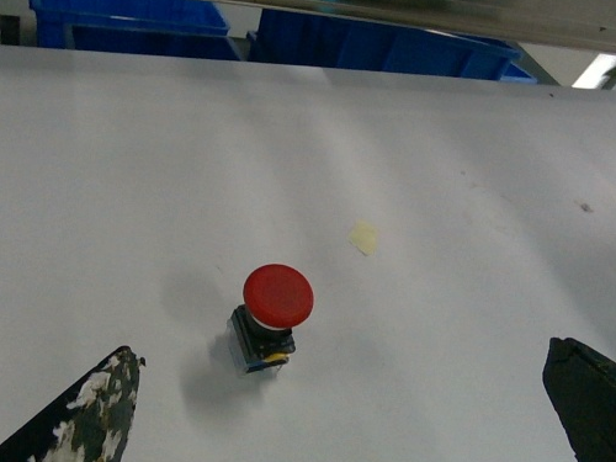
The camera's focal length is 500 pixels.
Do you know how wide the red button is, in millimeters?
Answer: Probably around 37 millimetres.
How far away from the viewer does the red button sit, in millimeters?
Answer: I'd estimate 263 millimetres.
